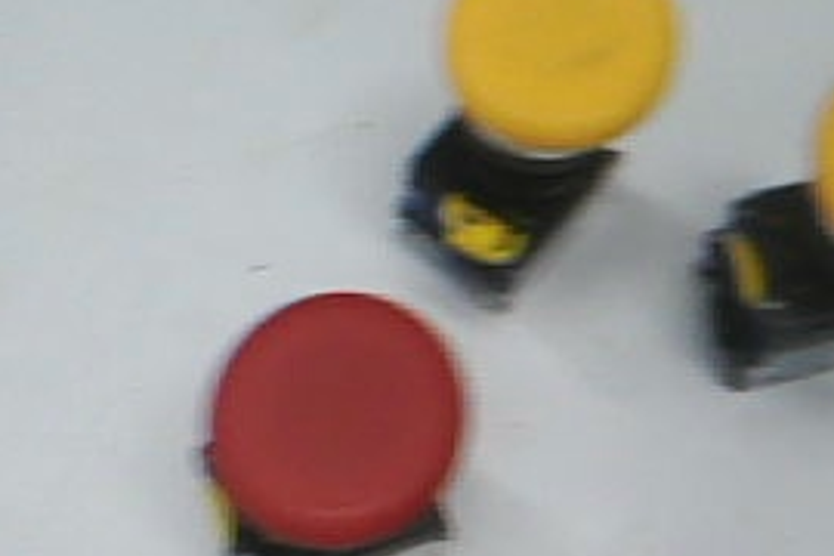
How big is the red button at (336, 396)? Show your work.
Real size ≈ 3.7 cm
Edges: (336, 294), (336, 548)
Apparent size = 548 − 294 = 254 px
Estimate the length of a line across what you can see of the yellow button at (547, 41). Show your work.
Real size ≈ 3.5 cm
Edges: (449, 41), (674, 41)
Apparent size = 674 − 449 = 225 px
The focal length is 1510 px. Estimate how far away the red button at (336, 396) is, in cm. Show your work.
Distance = focal length × real size / apparent size = 1510 × 3.7 / 254 = 22.0 cm
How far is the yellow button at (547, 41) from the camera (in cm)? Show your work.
Distance = focal length × real size / apparent size = 1510 × 3.5 / 225 = 23.5 cm
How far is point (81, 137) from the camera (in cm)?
30.5
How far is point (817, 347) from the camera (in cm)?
28.0
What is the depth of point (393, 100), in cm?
31.3
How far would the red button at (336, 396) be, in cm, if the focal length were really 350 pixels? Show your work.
Distance = focal length × real size / apparent size = 350 × 3.7 / 254 = 5.1 cm
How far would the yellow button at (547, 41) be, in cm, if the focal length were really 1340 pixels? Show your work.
Distance = focal length × real size / apparent size = 1340 × 3.5 / 225 = 20.8 cm
